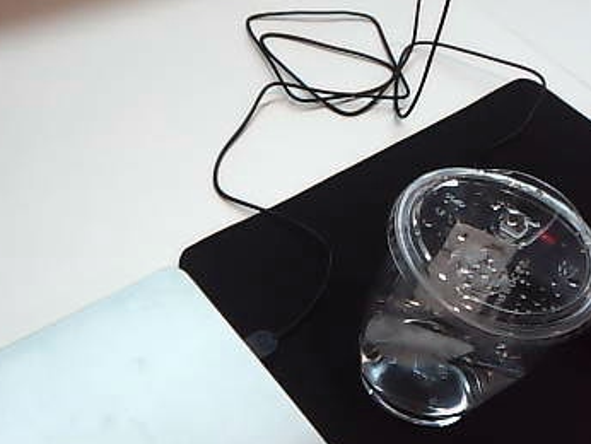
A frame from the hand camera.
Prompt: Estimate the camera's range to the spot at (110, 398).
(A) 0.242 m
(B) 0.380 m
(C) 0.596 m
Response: B

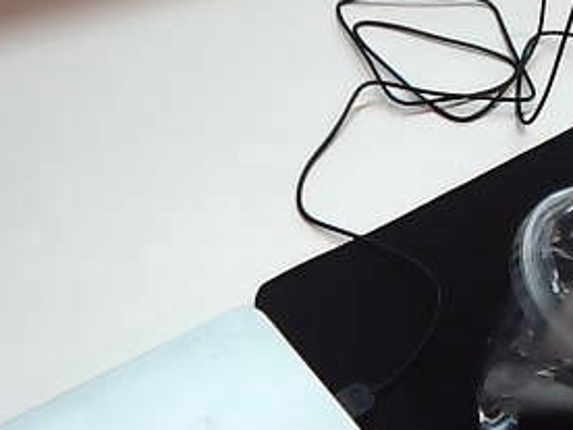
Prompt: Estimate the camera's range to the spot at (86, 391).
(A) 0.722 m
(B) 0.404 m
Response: B

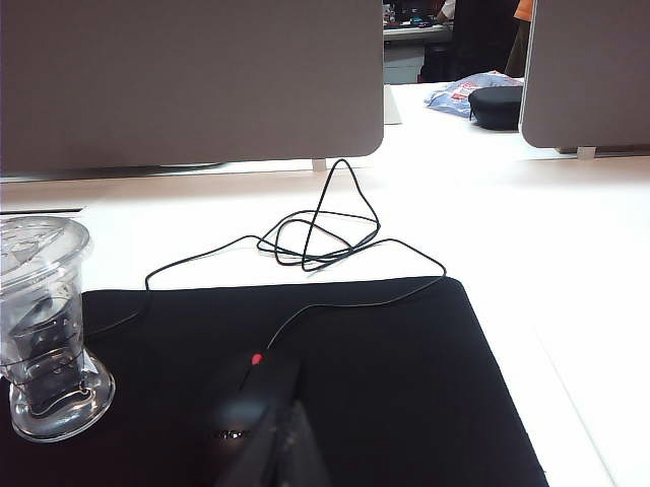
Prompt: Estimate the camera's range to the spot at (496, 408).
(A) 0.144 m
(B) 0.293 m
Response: B

